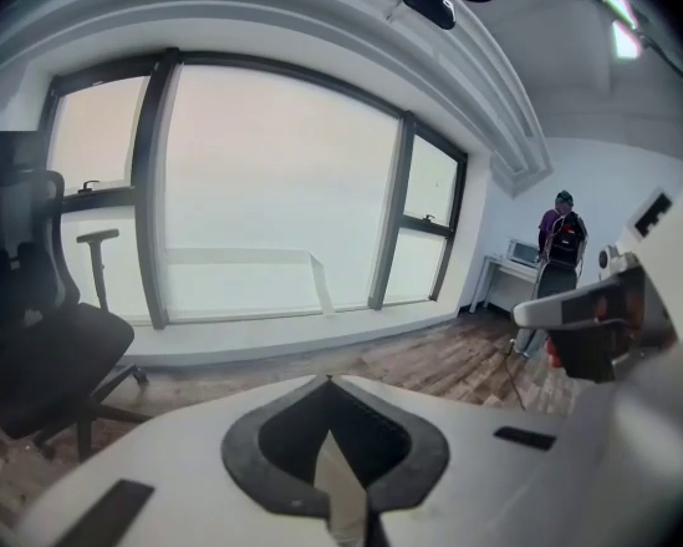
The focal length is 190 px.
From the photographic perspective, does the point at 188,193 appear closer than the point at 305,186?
Yes

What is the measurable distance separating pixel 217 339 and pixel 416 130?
7.032 feet

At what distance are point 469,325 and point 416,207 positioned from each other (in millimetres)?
1385

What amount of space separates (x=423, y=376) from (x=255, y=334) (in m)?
1.09

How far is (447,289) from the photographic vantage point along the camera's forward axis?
6.595ft

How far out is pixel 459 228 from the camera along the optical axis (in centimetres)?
186.6

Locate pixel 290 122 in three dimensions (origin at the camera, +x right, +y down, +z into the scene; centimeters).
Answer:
(-30.3, -95.6, 97.7)

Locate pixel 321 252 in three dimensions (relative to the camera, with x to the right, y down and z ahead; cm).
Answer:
(-14.4, -15.5, 135.4)

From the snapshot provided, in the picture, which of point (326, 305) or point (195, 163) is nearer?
point (195, 163)

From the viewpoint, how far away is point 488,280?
223.2 cm

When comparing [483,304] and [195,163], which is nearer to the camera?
[195,163]

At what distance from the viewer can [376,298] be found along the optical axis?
1.65 m

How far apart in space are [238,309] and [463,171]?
252.2 centimetres

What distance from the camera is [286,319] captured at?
1.28 m

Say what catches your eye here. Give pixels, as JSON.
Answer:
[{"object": "person", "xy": [564, 231]}]

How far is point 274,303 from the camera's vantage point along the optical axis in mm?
1293

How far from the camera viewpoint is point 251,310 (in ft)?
4.01

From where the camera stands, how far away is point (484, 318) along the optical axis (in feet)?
6.76
